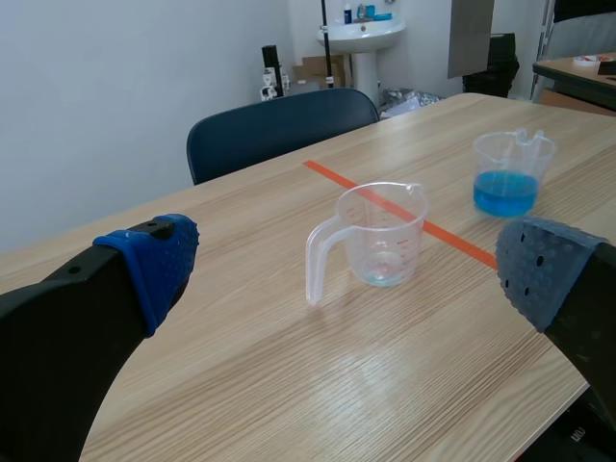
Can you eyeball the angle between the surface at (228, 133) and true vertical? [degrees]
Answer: 28
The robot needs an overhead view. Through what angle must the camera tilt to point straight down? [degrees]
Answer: 57
